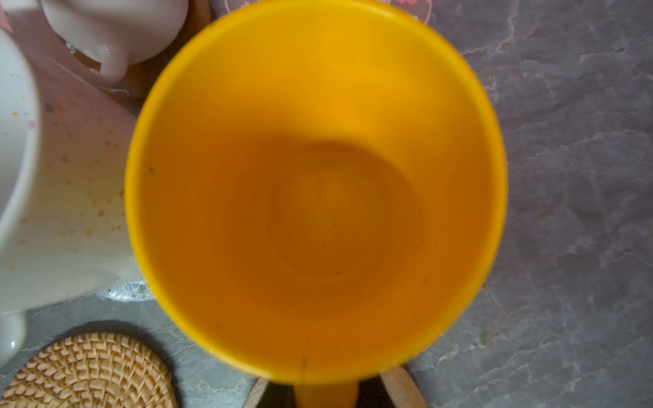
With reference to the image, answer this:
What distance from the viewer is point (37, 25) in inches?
3.81

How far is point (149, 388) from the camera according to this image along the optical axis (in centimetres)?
14.3

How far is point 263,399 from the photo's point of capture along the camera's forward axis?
62 mm

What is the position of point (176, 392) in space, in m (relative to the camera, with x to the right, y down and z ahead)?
(-0.088, 0.103, 0.147)

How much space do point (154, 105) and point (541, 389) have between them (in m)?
0.225

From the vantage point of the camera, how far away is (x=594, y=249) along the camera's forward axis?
0.530 ft

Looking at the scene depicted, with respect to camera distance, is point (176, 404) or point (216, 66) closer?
point (216, 66)

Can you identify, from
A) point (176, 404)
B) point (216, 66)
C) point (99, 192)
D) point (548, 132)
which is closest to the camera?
point (216, 66)

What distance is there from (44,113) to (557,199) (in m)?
0.250

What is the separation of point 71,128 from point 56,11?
0.088 meters

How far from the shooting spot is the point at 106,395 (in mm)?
142

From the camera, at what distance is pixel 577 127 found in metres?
0.172

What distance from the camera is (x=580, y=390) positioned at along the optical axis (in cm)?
15.1

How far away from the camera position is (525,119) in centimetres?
17.3

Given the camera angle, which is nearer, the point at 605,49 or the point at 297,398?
the point at 297,398

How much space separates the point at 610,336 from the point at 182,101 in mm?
246

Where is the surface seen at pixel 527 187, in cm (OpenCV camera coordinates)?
(13.3, -1.1, 16.6)

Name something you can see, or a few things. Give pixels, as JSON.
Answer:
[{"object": "yellow mug", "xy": [315, 184]}]
